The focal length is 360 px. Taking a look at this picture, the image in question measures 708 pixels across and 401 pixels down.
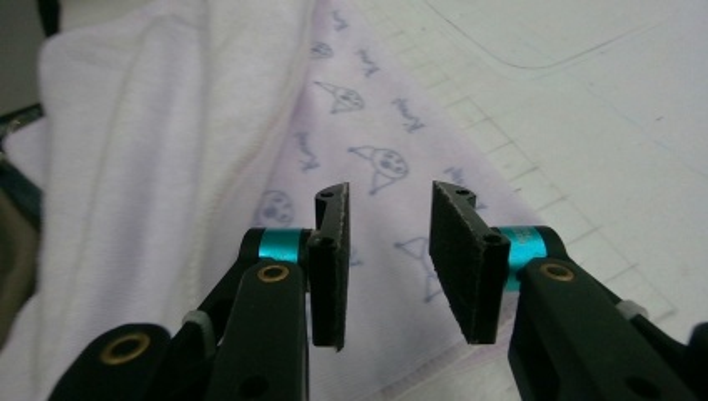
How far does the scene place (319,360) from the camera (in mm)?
144

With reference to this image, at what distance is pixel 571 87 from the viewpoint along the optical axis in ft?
0.666

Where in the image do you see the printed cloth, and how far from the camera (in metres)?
(368, 159), 0.193 metres

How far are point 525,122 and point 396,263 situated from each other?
105 mm

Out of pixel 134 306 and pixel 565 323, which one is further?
pixel 134 306

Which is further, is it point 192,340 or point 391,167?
point 391,167

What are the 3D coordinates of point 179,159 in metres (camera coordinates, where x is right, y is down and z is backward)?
(-0.102, -0.024, -0.212)

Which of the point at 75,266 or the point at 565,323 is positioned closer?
the point at 565,323

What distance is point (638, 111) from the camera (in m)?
0.189

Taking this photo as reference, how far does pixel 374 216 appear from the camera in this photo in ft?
0.573

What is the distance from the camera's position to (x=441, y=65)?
223mm

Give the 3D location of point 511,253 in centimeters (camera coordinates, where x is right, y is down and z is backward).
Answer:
(3.4, 1.1, -7.7)

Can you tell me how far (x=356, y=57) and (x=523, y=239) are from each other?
7.38 inches

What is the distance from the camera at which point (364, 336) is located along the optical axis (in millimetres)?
147

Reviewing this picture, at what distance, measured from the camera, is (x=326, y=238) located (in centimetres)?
7.7

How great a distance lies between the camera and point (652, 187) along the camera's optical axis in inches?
6.53

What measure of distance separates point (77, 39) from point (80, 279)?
0.777 feet

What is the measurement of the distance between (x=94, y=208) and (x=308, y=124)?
128 millimetres
